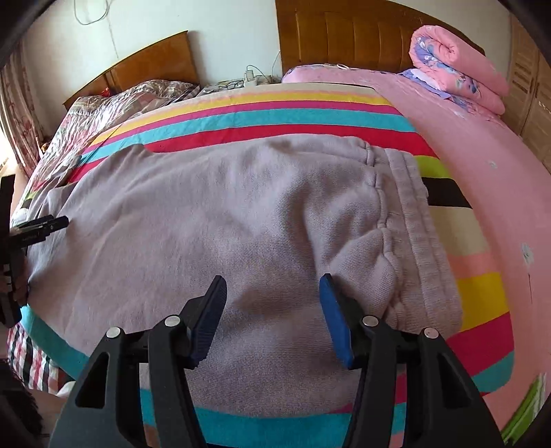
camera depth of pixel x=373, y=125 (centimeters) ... 28.3
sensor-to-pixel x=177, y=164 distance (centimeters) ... 22.9
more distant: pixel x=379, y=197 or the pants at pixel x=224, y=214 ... pants at pixel x=224, y=214
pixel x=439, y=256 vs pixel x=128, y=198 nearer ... pixel x=439, y=256
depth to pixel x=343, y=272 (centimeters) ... 11.9
